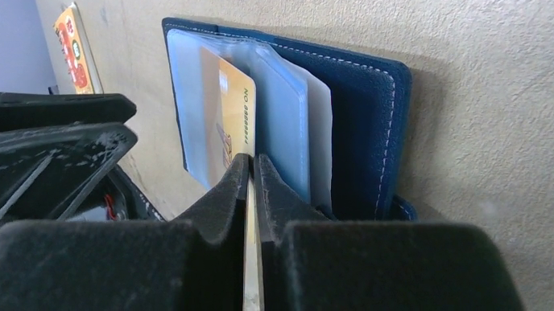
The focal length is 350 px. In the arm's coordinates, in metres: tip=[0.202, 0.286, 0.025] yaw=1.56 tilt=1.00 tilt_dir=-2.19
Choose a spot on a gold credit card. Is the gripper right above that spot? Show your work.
Gold credit card: pixel (228, 86)
Where the gripper would land: (281, 148)
Offset right in the image: about -0.017 m
Offset up in the image: about 0.028 m
Image right, in the arm's axes = (cos(yaw), sin(yaw)) = (cos(1.56), sin(1.56)) = (0.011, 1.000)
Image up, in the arm's axes = (-sin(yaw), cos(yaw)) = (-1.000, 0.011)
Move = offset right * image right + offset up * image up = -0.017 * (0.011, 1.000) + 0.028 * (-1.000, 0.011) = (-0.028, -0.017) m
Target = tip + move = (0.202, 0.286) + (-0.028, -0.017) = (0.174, 0.269) m
Distance to move = sqrt((-0.028)^2 + (-0.017)^2) = 0.033 m
Lined up (within 0.02 m)? 0.033 >= 0.02, so no
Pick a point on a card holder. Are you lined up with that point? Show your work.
Card holder: pixel (368, 79)
Where the gripper would land: (281, 148)
Offset right in the image: about 0.046 m
Offset up in the image: about 0.043 m
Image right, in the arm's axes = (cos(yaw), sin(yaw)) = (cos(1.56), sin(1.56)) = (0.011, 1.000)
Image up, in the arm's axes = (-sin(yaw), cos(yaw)) = (-1.000, 0.011)
Move = offset right * image right + offset up * image up = 0.046 * (0.011, 1.000) + 0.043 * (-1.000, 0.011) = (-0.042, 0.046) m
Target = tip + move = (0.202, 0.286) + (-0.042, 0.046) = (0.160, 0.332) m
Distance to move = sqrt((-0.042)^2 + 0.046^2) = 0.062 m
Lined up (within 0.02 m)? 0.062 >= 0.02, so no
